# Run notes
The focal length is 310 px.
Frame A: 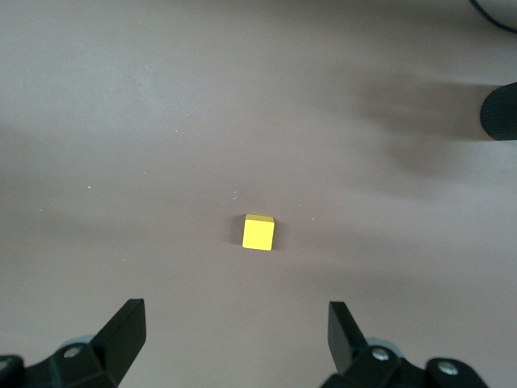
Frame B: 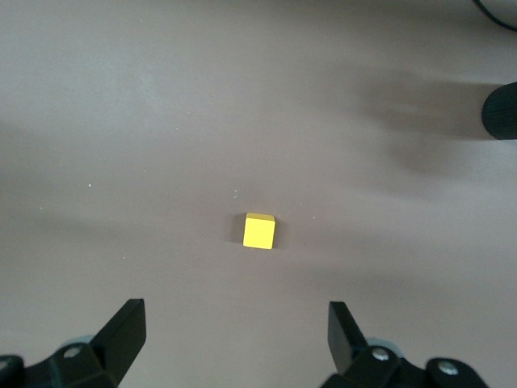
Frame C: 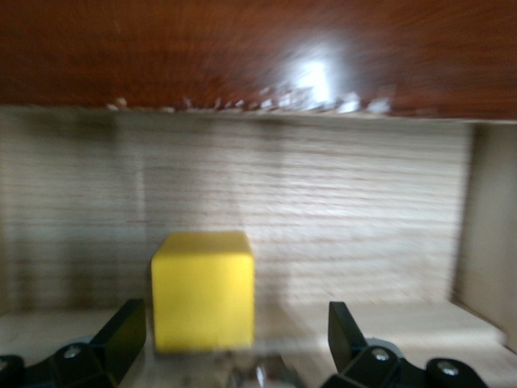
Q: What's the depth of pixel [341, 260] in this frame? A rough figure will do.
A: 21 centimetres.
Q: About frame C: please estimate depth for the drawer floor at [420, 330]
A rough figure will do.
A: 19 centimetres.
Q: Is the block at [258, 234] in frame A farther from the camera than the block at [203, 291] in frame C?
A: Yep.
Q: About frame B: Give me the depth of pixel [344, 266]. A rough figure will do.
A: 59 centimetres.
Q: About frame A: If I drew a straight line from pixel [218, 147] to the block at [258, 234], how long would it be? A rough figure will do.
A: 17 centimetres.
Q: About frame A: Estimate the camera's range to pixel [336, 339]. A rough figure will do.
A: 13 centimetres.
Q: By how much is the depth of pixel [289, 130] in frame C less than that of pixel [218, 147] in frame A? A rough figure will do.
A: 36 centimetres.
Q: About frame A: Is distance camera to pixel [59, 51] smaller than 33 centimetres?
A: Nope.
